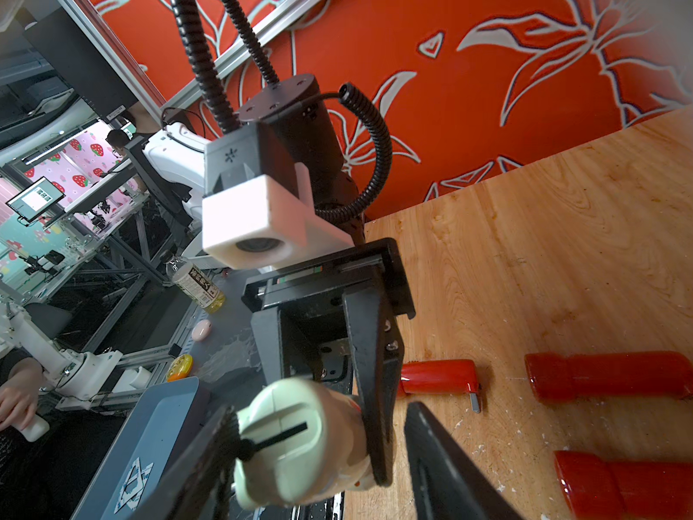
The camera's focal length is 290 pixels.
Input: Please report the distance between the lens and point [480, 206]. Use centimetres. Roughly is fine. Leave out the unit.
Output: 59
Input: distance point [475, 332] and point [566, 415]
Use centimetres. Roughly is fine. Leave out the unit.
Output: 12
Input: Find the depth of point [341, 60]. Use centimetres. Roughly is fine. Leave out the unit.
Output: 55
Input: Which of point [475, 332] and point [516, 209] is at the front, depth-wise?
Output: point [475, 332]
Input: Can you see whether point [216, 327] or point [566, 415] is farther from the camera?
Output: point [216, 327]
